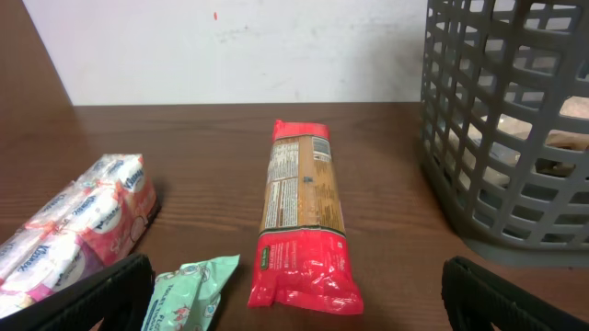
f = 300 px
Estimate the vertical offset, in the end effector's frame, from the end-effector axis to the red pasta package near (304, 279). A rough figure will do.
down by 119 mm
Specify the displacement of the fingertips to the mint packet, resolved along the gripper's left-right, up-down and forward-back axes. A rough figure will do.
left by 79 mm, then down by 105 mm, then forward by 83 mm
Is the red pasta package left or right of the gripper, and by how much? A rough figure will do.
right by 7 mm
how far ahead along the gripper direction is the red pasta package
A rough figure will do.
107 mm
